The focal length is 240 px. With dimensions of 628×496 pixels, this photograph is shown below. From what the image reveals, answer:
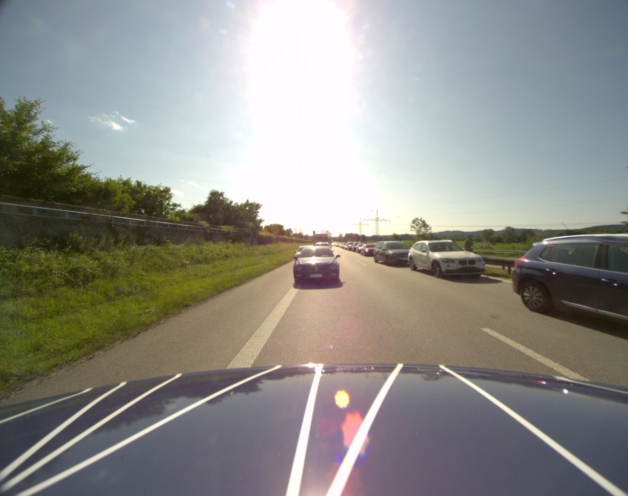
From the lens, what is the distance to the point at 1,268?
231 inches

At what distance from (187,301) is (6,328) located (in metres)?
3.30

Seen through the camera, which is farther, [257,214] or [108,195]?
[257,214]

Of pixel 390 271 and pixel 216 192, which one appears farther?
pixel 216 192

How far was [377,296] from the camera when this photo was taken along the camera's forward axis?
23.4 feet

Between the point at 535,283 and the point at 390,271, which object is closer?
the point at 535,283

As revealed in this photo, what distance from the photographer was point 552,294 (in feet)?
13.8

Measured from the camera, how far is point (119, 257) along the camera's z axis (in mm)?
9132

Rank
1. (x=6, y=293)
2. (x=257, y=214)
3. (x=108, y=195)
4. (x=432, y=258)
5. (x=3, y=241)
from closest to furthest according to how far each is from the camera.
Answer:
(x=6, y=293) → (x=3, y=241) → (x=432, y=258) → (x=108, y=195) → (x=257, y=214)

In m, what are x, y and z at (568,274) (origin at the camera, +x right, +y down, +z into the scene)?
(4.53, 0.48, 4.06)

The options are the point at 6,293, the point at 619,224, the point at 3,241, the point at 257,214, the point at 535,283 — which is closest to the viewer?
the point at 535,283

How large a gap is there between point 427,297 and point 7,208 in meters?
12.0

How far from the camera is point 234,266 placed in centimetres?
1600

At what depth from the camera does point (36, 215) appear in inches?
291

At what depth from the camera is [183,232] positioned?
1476 cm

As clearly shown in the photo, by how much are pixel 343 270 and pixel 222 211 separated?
14.7 meters

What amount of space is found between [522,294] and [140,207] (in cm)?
1861

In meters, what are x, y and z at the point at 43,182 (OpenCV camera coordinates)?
(-9.23, -2.23, 8.36)

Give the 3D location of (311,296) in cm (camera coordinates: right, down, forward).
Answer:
(-6, 155, 759)

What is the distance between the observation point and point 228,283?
10.4 meters

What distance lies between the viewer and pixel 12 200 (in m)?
7.69

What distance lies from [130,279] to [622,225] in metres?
32.7

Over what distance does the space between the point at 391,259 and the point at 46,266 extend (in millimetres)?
14572
